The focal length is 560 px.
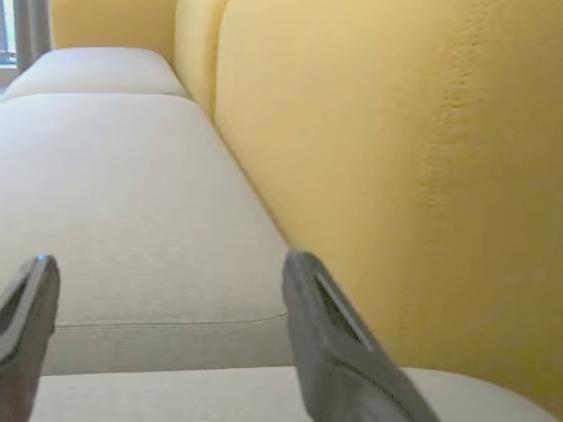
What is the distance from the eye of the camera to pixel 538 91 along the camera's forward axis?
464 millimetres

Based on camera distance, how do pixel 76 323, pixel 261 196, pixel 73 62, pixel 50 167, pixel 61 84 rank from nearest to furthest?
pixel 76 323
pixel 50 167
pixel 261 196
pixel 61 84
pixel 73 62

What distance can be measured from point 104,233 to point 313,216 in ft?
0.809

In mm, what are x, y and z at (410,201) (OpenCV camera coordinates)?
(107, -7, 509)

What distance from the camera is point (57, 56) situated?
82.34 inches

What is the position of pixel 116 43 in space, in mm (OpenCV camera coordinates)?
(-761, -786, 2509)

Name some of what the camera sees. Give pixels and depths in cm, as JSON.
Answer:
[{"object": "yellow backrest", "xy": [477, 114], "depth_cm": 46.8}]

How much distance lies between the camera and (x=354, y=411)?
75 millimetres

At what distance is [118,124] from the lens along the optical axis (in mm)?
1079

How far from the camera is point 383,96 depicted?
1.736 ft

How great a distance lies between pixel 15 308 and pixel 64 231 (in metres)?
0.545

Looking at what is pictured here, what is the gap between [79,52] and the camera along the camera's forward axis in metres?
2.200

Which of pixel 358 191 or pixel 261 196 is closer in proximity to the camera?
pixel 358 191

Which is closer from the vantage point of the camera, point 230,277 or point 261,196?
point 230,277

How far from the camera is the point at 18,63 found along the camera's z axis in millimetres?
3214

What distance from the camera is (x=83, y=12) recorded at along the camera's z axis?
2.453 meters

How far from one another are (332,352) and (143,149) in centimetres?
89.1

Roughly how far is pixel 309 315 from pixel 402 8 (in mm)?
495
